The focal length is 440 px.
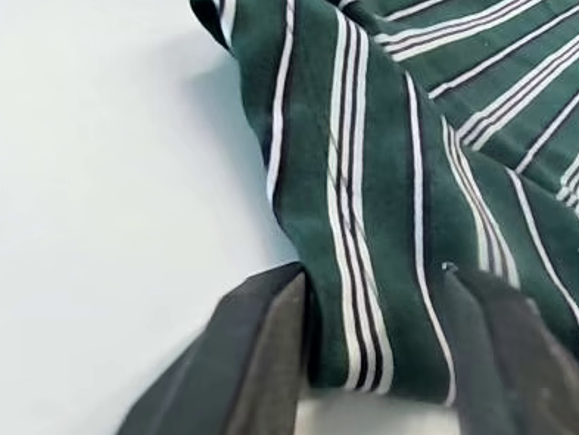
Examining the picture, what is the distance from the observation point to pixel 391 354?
9.1 cm

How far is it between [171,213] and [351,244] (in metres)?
0.046

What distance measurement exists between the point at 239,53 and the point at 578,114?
0.539 ft

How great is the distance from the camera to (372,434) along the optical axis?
0.098m

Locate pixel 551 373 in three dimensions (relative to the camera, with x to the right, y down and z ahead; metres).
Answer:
(0.037, 0.022, 0.058)

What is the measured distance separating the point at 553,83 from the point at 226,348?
0.688 ft

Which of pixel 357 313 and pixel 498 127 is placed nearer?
pixel 357 313

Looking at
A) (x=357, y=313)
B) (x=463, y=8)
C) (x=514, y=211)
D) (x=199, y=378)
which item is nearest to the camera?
(x=199, y=378)

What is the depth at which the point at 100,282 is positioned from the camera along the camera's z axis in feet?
0.338

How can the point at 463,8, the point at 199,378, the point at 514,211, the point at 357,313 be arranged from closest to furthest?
the point at 199,378, the point at 357,313, the point at 514,211, the point at 463,8

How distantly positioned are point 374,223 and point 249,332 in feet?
0.167

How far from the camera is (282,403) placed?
0.075 m

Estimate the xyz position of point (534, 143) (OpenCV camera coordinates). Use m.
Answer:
(0.099, -0.030, 0.169)

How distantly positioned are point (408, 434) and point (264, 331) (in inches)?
2.18

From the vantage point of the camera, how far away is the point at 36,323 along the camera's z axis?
96 millimetres

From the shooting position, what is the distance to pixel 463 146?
0.460 ft

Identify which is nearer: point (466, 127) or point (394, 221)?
point (394, 221)

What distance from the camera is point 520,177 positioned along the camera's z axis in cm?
14.1

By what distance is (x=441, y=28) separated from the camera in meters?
0.189

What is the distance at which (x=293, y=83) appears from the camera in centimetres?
12.0

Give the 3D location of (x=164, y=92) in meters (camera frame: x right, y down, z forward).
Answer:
(-0.036, -0.036, 0.139)

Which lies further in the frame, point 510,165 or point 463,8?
point 463,8

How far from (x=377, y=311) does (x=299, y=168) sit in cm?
4.0
